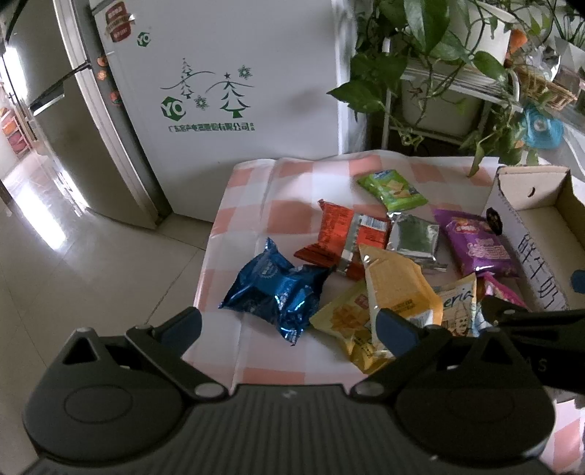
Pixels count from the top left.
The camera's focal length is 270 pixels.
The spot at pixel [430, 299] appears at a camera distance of 17.4 centimeters.
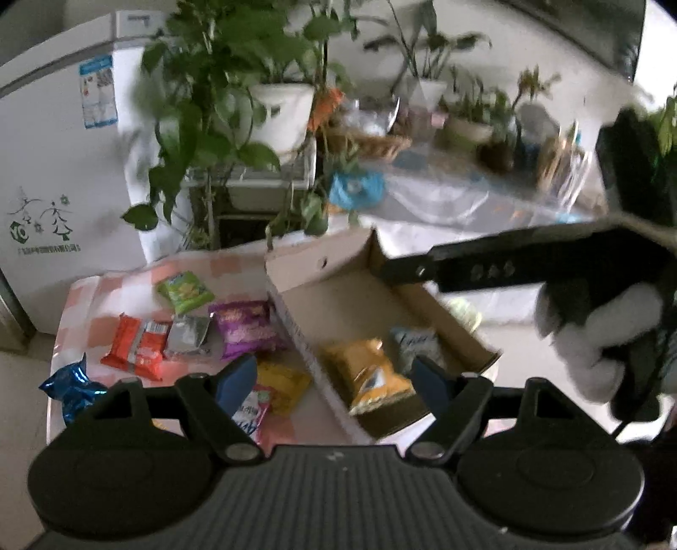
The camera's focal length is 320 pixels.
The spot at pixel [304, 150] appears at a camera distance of 51.1 centimeters.
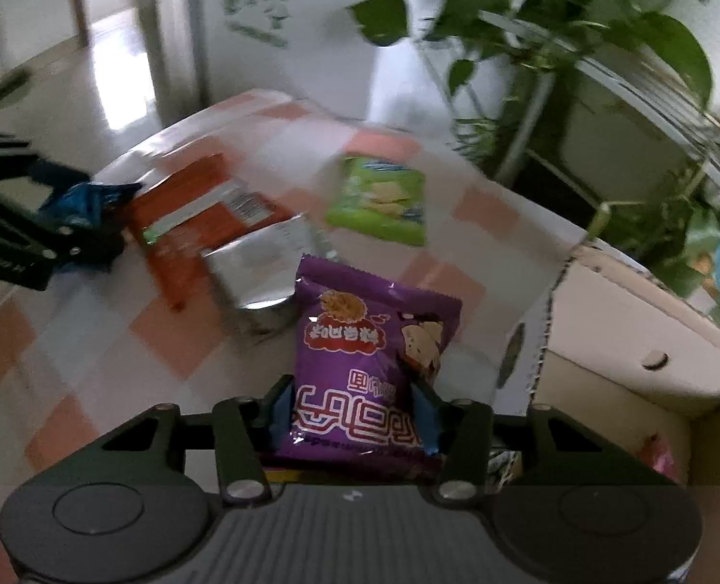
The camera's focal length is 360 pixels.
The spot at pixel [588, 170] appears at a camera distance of 41.0 centimeters.
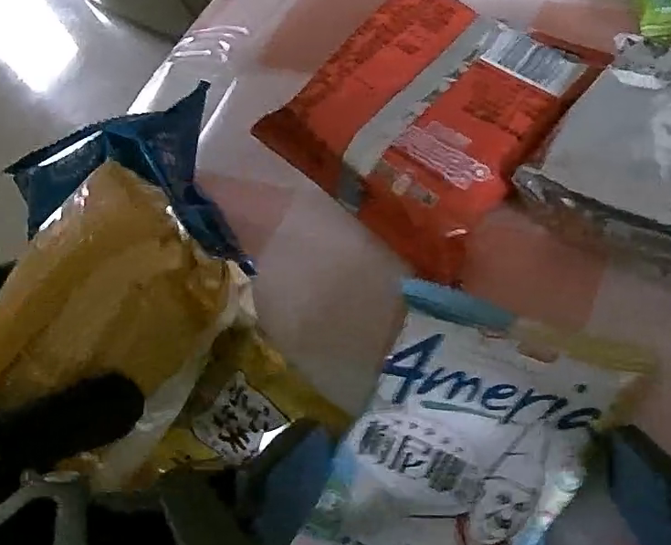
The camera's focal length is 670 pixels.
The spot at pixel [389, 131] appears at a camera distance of 19.6 centimeters.
